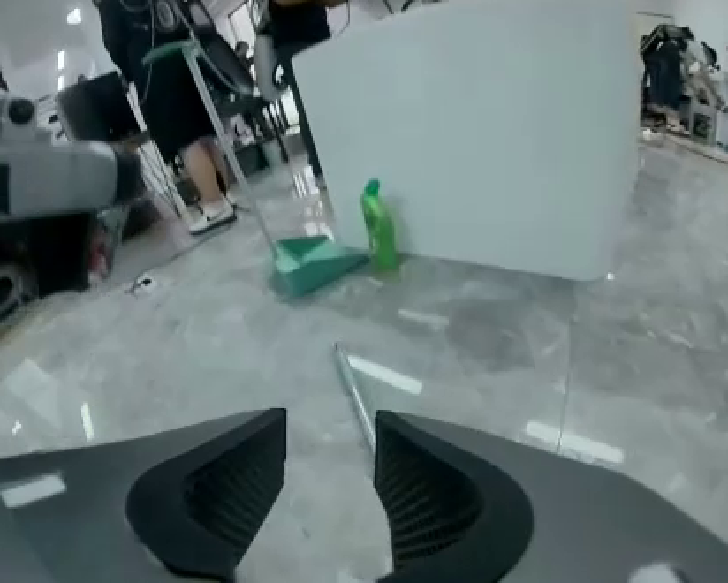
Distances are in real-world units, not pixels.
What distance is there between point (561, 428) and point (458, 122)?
555 mm

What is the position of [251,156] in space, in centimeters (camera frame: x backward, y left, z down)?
(-300.8, 140.6, -174.8)

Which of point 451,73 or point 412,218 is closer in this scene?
point 451,73

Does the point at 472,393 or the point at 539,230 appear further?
the point at 539,230

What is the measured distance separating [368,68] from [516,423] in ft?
2.318

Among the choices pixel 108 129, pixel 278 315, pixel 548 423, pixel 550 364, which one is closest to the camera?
pixel 548 423

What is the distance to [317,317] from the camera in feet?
2.039

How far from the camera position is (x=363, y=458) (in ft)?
1.131

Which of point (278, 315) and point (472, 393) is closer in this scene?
point (472, 393)

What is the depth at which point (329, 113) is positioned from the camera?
1.901 ft

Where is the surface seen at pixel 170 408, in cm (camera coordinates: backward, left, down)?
(-44.8, 40.2, 25.1)

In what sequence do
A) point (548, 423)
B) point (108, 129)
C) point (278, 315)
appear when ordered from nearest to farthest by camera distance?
point (548, 423) → point (278, 315) → point (108, 129)

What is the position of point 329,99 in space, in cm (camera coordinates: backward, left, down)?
(-55.5, 7.3, -46.1)

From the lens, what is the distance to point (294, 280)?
66.6 centimetres

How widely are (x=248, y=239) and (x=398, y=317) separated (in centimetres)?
89.0

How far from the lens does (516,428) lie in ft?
1.104

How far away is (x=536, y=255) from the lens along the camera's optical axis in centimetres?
56.0

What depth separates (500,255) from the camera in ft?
2.003

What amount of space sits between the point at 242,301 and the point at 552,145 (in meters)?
0.834

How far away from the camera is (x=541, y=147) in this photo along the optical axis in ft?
1.379

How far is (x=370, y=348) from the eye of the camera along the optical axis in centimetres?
51.5

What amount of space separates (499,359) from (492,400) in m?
0.082

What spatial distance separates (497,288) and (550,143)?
1.022 ft
